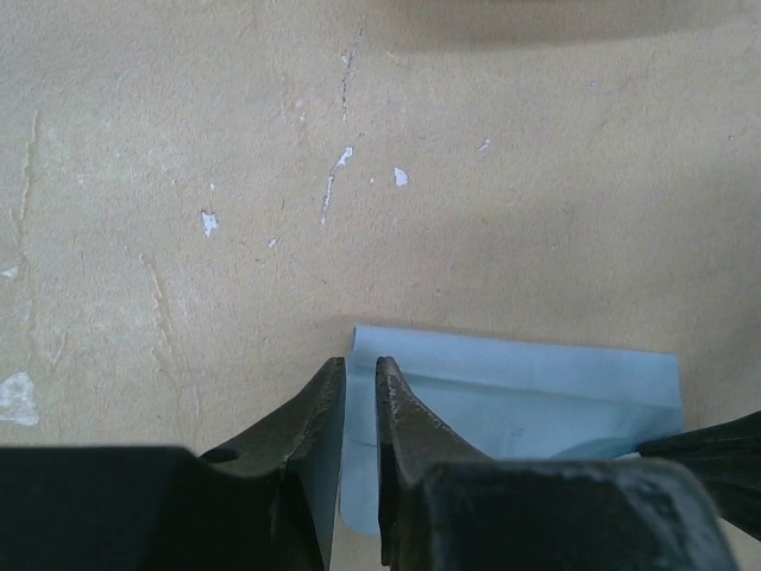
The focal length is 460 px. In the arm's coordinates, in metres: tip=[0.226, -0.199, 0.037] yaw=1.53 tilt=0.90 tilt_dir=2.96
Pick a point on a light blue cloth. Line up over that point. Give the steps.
Light blue cloth: at (519, 399)
Where the gripper would land: (352, 361)
Gap right in the image ~ 0.066 m
Gap up in the image ~ -0.016 m
Image right, in the arm's axes = (cos(yaw), sin(yaw)) = (cos(1.53), sin(1.53)) = (0.041, 0.999)
Image up, in the arm's axes = (-sin(yaw), cos(yaw)) = (-0.999, 0.041)
Move = gap right * image right + gap up * image up = 0.066 * (0.041, 0.999) + (-0.016) * (-0.999, 0.041) = (0.019, 0.065) m
Target = tip + move = (0.226, -0.199) + (0.019, 0.065) = (0.245, -0.134) m
Distance to move = sqrt(0.019**2 + 0.065**2) = 0.068 m
Already lined up (within 0.02 m)? 0.068 >= 0.02, so no
